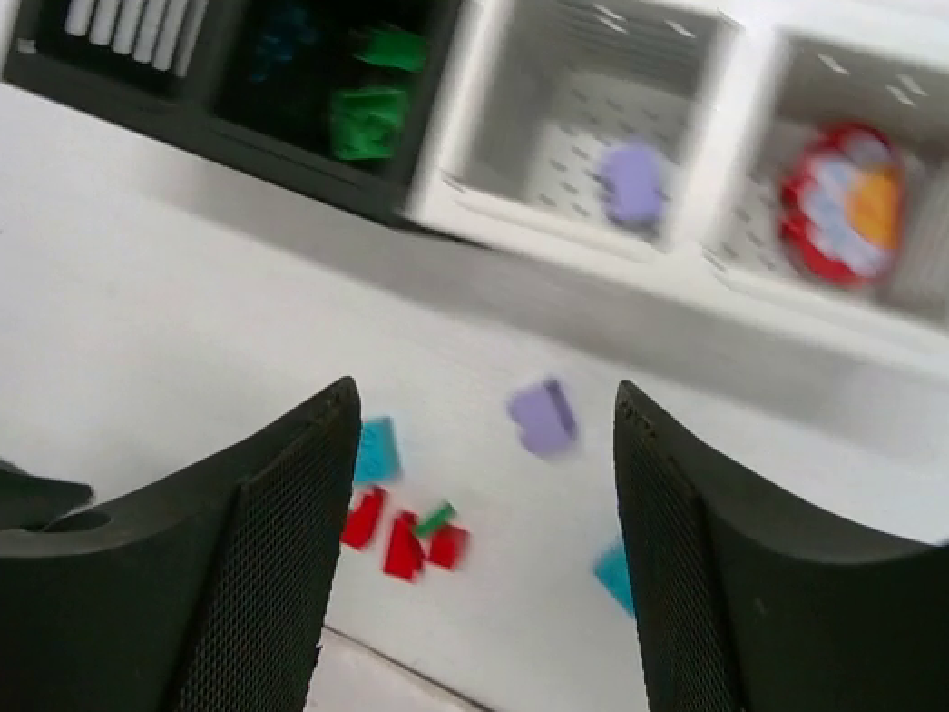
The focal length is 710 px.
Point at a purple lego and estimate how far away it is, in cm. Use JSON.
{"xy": [539, 407], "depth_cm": 34.5}
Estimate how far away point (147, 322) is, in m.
0.43
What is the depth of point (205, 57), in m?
0.27
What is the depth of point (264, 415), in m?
0.41
